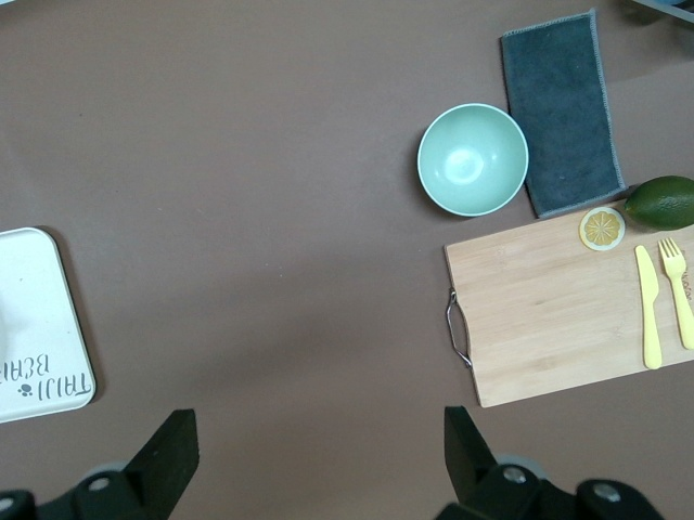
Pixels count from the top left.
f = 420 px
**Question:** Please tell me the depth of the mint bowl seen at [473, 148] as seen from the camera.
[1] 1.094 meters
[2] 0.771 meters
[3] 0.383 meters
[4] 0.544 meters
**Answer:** 4

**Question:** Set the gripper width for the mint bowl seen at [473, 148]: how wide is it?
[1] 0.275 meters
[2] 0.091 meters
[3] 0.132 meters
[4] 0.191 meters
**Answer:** 3

